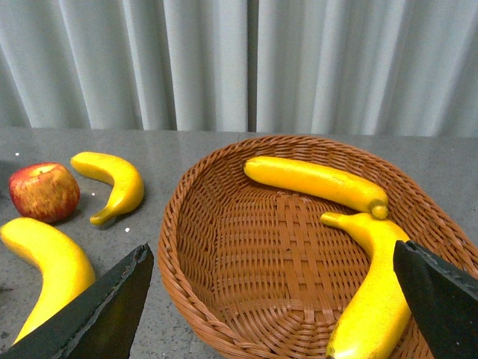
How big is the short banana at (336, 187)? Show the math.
Real span ≈ 17.8 cm
Edge pixels: (247, 160), (387, 203)
Apparent span = √((387 - 247)² + (203 - 160)²) = 146 px
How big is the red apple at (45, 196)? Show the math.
Real span ≈ 7.4 cm
Edge pixels: (35, 163), (54, 222)
Apparent span = √((54 - 35)² + (222 - 163)²) = 62 px
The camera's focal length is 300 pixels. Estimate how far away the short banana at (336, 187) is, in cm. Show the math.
Depth = focal length × real span / apparent span = 300 × 17.8 / 146 = 36.6 cm
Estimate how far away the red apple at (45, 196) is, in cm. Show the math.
Depth = focal length × real span / apparent span = 300 × 7.4 / 62 = 35.8 cm
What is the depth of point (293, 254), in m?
0.301
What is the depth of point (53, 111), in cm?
66.0
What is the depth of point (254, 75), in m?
0.596
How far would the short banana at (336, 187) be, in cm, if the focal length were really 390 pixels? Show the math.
Depth = focal length × real span / apparent span = 390 × 17.8 / 146 = 47.5 cm
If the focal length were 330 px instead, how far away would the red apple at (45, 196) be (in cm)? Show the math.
Depth = focal length × real span / apparent span = 330 × 7.4 / 62 = 39.4 cm
